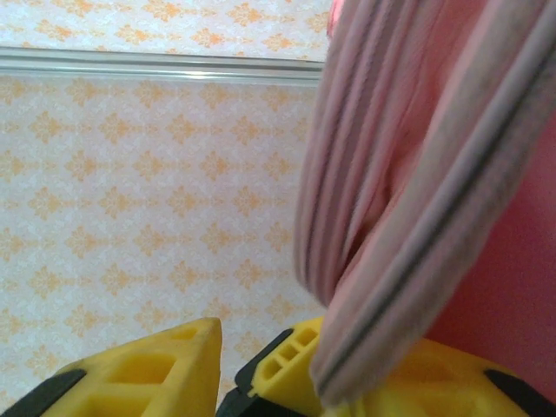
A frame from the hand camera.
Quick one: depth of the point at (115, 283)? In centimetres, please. About 62.4 cm from the camera.
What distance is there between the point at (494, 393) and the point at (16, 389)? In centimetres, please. My estimate is 78.5 cm.
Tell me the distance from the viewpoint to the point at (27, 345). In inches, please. Depth: 23.4 in.
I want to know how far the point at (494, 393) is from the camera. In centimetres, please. Estimated at 5.7 cm.
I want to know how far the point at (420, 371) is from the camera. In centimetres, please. The point at (420, 371) sits about 7.2 cm away.
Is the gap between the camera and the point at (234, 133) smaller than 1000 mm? yes
